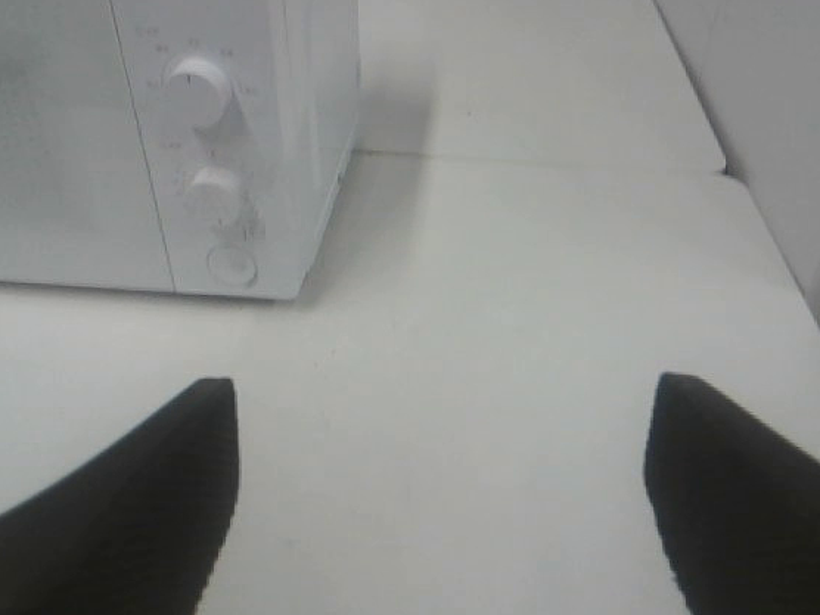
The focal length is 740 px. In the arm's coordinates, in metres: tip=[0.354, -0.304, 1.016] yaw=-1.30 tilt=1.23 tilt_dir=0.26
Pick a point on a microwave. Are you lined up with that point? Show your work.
Microwave: pixel (165, 58)
Spot straight below the gripper: below the picture
Error right in the picture ≈ -0.153 m
Error up in the picture ≈ 0.333 m
Picture right, in the arm's axes = (cos(yaw), sin(yaw)) = (cos(-1.30), sin(-1.30)) = (0.267, -0.964)
Picture up, in the arm's axes = (-sin(yaw), cos(yaw)) = (0.964, 0.267)
Move = error right * picture right + error up * picture up = -0.153 * (0.267, -0.964) + 0.333 * (0.964, 0.267) = (0.280, 0.236) m
Target = tip + move = (0.354, -0.304) + (0.280, 0.236) = (0.634, -0.068) m
Length of the move = sqrt(0.280^2 + 0.236^2) = 0.366 m
Lined up (within 0.02 m)? 0.366 >= 0.02, so no
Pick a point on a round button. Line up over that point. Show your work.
Round button: pixel (230, 264)
Spot straight below the gripper: below the picture
Error right in the picture ≈ -0.135 m
Error up in the picture ≈ 0.325 m
Picture right, in the arm's axes = (cos(yaw), sin(yaw)) = (cos(-1.30), sin(-1.30)) = (0.267, -0.964)
Picture up, in the arm's axes = (-sin(yaw), cos(yaw)) = (0.964, 0.267)
Move = error right * picture right + error up * picture up = -0.135 * (0.267, -0.964) + 0.325 * (0.964, 0.267) = (0.277, 0.217) m
Target = tip + move = (0.354, -0.304) + (0.277, 0.217) = (0.631, -0.087) m
Length of the move = sqrt(0.277^2 + 0.217^2) = 0.352 m
Lined up to begin with (within 0.02 m)? 0.352 >= 0.02, so no
